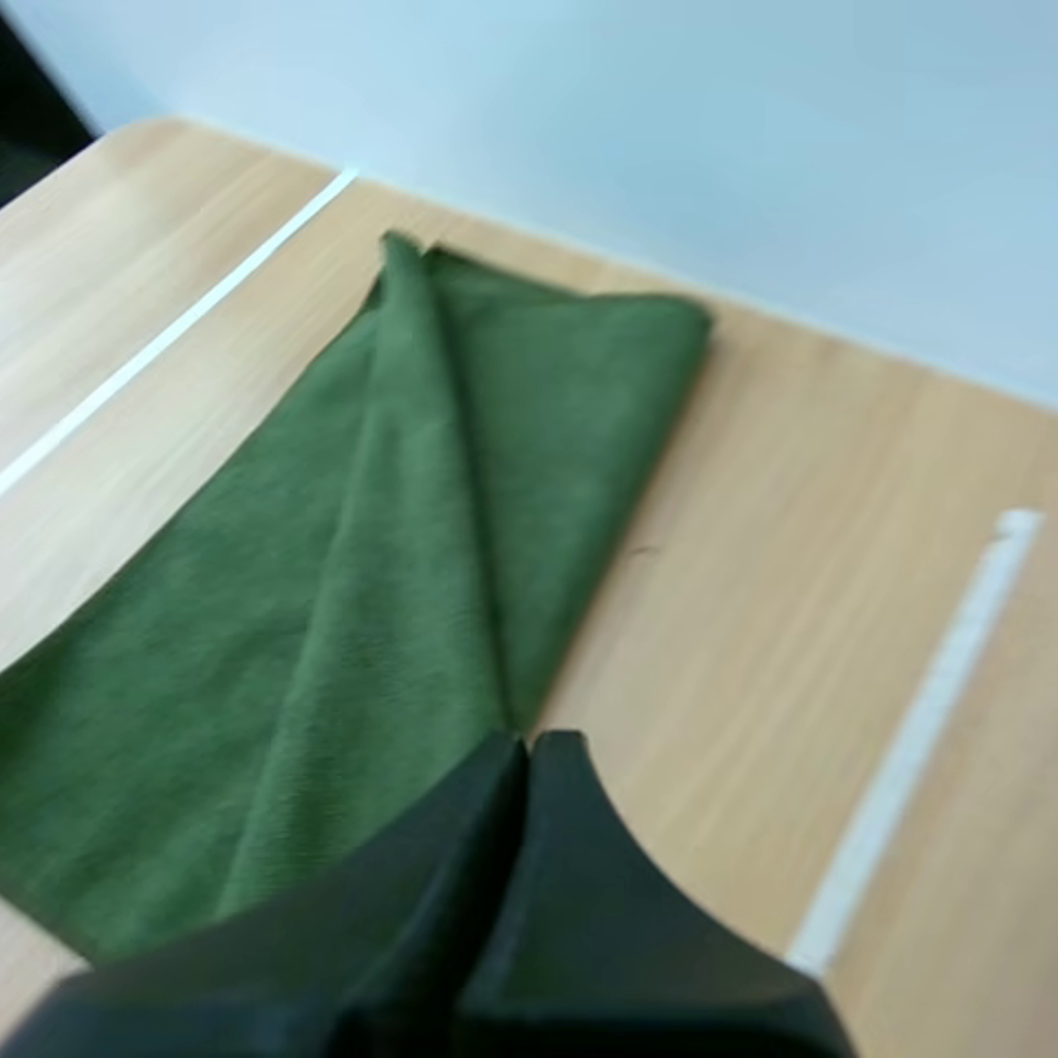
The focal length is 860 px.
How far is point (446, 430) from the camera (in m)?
0.375
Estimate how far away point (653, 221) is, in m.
0.426
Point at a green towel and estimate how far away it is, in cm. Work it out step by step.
Pixel: (362, 605)
Opposite edges: (43, 924), (633, 296)
Size in pixels = √((633 - 43)² + (924 - 296)²) = 862 px
Physical size ≈ 35.1 cm
Distance = focal length × physical size / size in pixels = 860 × 35.1 / 862 = 35.0 cm
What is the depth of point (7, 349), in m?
0.496
